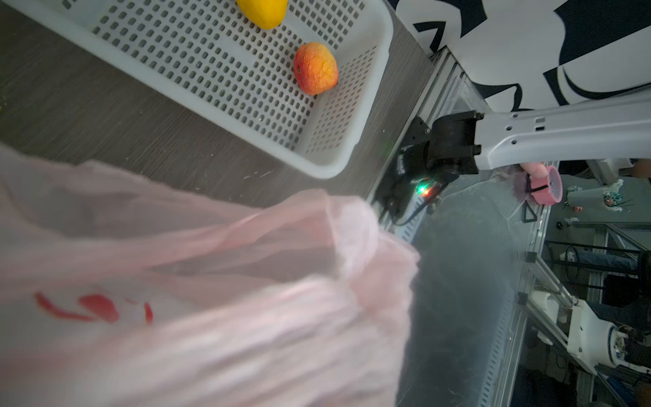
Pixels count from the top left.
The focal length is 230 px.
The z-distance from the camera to the spot at (540, 137) is 259 mm.
The distance from the spot at (540, 137) to the spot at (539, 205) is 590 mm.
Comparing how far the spot at (212, 14) and the spot at (97, 130) are from the camera, the nearer is the spot at (97, 130).
The range from the camera to the spot at (521, 19) is 451 mm.
The direct distance between the spot at (212, 14) and the spot at (521, 19) works out to 568 mm.
Of the two, the spot at (476, 209) and the spot at (558, 141), the one nearest the camera is the spot at (558, 141).
